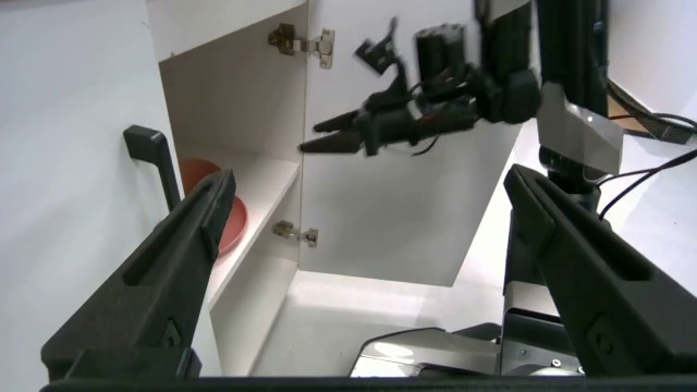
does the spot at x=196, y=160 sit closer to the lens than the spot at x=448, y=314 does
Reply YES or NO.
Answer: YES
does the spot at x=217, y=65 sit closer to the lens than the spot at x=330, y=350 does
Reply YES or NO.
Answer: YES
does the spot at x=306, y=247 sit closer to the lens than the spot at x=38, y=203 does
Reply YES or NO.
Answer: NO
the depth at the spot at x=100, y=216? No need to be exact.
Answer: 18 cm
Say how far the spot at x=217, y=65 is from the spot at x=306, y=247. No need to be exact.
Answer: 42 cm
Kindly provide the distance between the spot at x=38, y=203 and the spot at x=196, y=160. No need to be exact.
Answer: 43 cm
